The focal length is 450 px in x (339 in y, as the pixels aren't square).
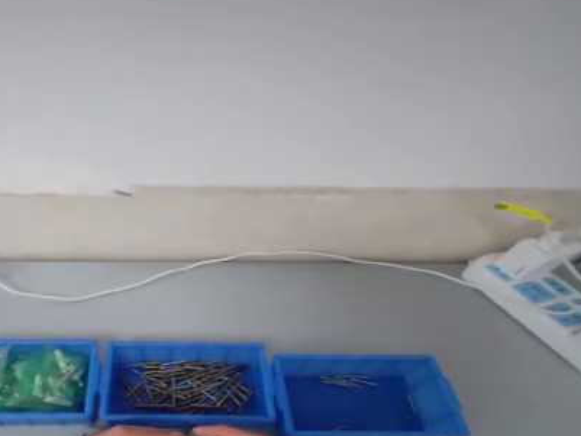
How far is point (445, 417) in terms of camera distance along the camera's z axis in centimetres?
39.0

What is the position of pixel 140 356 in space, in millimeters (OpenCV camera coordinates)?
(-139, 170, 395)

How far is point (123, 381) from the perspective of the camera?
1.227ft

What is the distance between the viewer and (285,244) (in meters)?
0.533

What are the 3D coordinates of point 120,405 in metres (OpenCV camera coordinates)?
(-0.145, 0.217, 0.348)

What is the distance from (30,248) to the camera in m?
0.480

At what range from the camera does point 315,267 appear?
1.876ft

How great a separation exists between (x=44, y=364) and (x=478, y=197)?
1.627 feet

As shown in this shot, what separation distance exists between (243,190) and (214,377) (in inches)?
9.80

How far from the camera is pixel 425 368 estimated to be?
429 millimetres

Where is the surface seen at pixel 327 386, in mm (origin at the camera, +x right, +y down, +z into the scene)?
(40, 213, 429)

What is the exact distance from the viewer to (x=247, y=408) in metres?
0.380

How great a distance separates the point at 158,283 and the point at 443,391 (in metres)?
0.315

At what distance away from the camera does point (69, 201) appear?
44.8 centimetres

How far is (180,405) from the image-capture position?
36.4 centimetres
